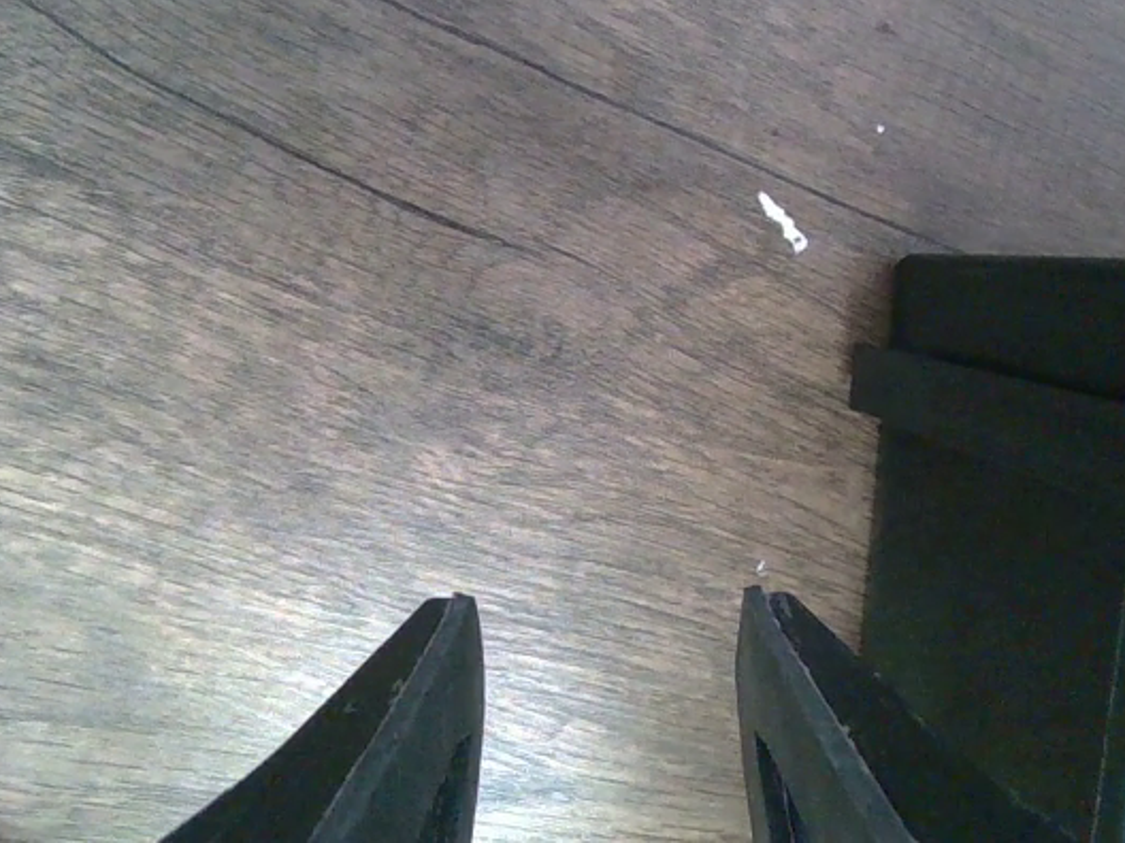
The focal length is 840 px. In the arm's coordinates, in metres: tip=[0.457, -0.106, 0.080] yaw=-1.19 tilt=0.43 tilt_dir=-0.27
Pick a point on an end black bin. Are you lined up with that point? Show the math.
End black bin: at (1060, 401)
Going straight down, the gripper lands at: (516, 486)
Gap right in the image: about 0.072 m
Gap up in the image: about 0.022 m
Image right, in the arm's axes = (cos(yaw), sin(yaw)) = (cos(-1.19), sin(-1.19)) = (0.372, -0.928)
Image up, in the arm's axes = (-sin(yaw), cos(yaw)) = (0.928, 0.372)
Move = gap right * image right + gap up * image up = 0.072 * (0.372, -0.928) + 0.022 * (0.928, 0.372) = (0.047, -0.059) m
New position = tip + move = (0.457, -0.106) + (0.047, -0.059) = (0.504, -0.165) m
Length of the move = sqrt(0.047^2 + (-0.059)^2) = 0.075 m
Lined up (within 0.02 m)? 0.075 >= 0.02, so no
